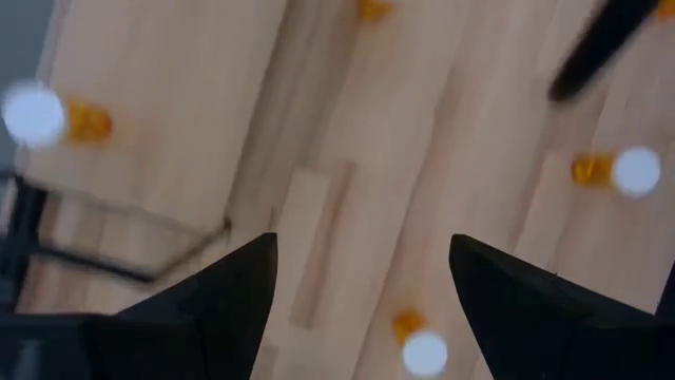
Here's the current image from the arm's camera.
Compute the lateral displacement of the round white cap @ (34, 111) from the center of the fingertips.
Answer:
0.245 metres to the left
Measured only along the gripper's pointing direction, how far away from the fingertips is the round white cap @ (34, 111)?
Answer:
approximately 0.167 metres
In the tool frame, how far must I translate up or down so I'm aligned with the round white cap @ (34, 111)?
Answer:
0.026 metres up
